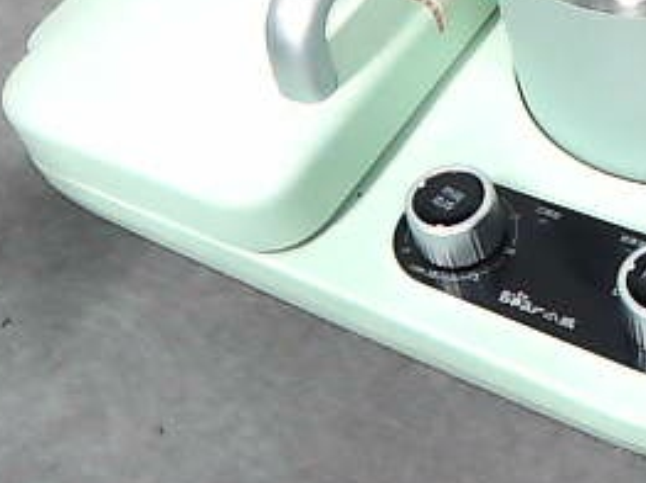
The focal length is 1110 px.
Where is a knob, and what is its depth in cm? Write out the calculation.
Location: (454, 205)
Opposite edges: (434, 174), (477, 260)
Size in pixels = √((477 − 434)² + (260 − 174)²) = 96 px
Actual size ≈ 3.5 cm
Depth = focal length × actual size ÷ size in pixels = 1110 × 3.5 ÷ 96 = 40.5 cm
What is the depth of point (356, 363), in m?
0.448
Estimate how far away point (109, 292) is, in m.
0.502
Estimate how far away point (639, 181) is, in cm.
40.0
